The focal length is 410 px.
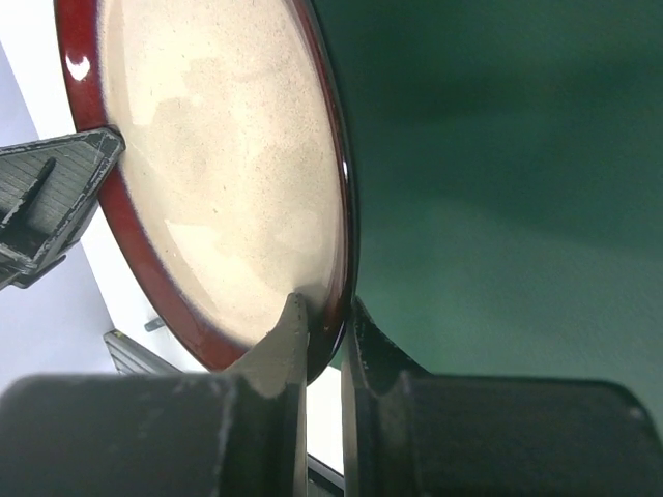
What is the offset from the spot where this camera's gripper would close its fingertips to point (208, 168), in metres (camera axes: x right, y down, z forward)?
(-0.052, -0.054, 0.027)

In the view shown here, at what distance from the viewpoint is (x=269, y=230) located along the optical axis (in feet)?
0.521

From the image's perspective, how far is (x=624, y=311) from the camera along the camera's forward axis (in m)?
0.162

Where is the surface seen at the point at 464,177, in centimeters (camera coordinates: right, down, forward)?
(6.2, -3.4, 18.5)

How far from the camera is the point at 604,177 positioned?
5.85 inches

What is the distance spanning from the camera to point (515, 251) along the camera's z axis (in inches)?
7.19

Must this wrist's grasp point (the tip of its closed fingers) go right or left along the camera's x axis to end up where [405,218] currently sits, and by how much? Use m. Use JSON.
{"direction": "right", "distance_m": 0.041}

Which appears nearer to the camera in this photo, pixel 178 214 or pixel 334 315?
pixel 334 315

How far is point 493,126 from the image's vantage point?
16.8cm

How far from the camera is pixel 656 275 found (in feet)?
0.495

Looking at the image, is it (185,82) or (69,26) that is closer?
(185,82)

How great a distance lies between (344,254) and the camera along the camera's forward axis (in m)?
0.119

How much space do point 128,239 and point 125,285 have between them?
13.40 inches

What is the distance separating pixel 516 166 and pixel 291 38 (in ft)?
0.345

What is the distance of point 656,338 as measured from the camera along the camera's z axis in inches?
6.21

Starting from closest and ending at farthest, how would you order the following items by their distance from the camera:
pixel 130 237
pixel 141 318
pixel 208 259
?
1. pixel 208 259
2. pixel 130 237
3. pixel 141 318

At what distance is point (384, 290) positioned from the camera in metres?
0.240

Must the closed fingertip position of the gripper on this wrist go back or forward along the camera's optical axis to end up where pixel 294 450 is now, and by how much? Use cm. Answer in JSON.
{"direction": "back", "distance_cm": 9.0}

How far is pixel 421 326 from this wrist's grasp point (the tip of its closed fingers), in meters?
0.103

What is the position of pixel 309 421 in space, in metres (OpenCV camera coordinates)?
(-0.004, 0.031, 0.075)

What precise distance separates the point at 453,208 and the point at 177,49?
14.0 centimetres

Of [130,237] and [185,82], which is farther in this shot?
[130,237]

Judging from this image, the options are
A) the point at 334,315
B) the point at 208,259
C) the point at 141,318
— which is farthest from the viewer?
the point at 141,318

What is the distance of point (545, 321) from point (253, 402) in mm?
182

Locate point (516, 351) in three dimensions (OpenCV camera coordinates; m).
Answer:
(0.093, 0.050, 0.200)

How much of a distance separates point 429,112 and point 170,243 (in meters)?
0.153

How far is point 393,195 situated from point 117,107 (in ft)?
0.511
